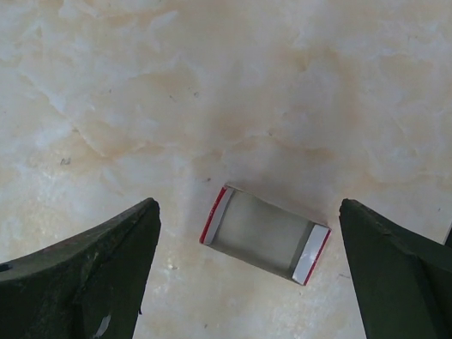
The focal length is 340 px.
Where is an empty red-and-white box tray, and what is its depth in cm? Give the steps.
Location: (264, 233)
Edges: (210, 213), (318, 257)
Apparent span = sqrt((318 - 210)**2 + (257 - 213)**2) = 117 px
Physical span ~ 6.9 cm
Distance = focal length * physical span / apparent span = 340 * 6.9 / 117 = 20.1 cm
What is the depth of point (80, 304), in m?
0.079
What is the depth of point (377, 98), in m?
0.201
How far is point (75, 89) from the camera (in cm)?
19.9
